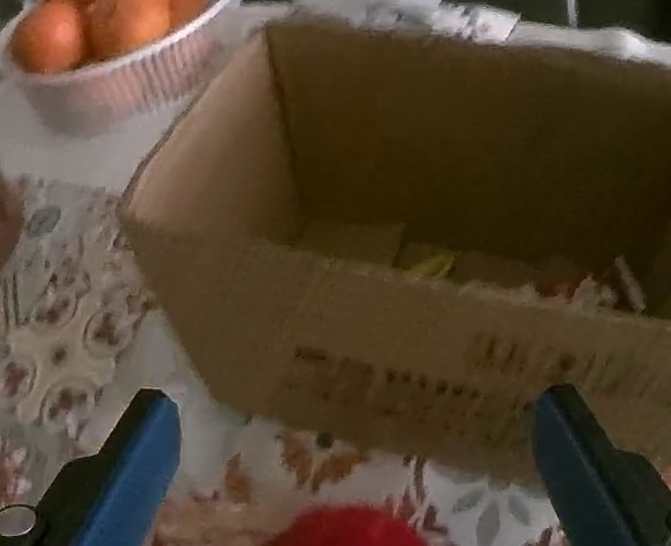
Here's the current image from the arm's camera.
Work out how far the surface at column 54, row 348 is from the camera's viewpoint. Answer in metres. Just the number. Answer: 0.379
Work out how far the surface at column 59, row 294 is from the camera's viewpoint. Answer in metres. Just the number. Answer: 0.409
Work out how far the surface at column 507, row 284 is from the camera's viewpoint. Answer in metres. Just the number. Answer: 0.356
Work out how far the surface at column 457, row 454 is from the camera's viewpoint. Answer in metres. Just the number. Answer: 0.274
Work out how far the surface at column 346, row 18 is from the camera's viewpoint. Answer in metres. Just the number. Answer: 0.456
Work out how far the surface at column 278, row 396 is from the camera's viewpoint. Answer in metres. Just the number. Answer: 0.292
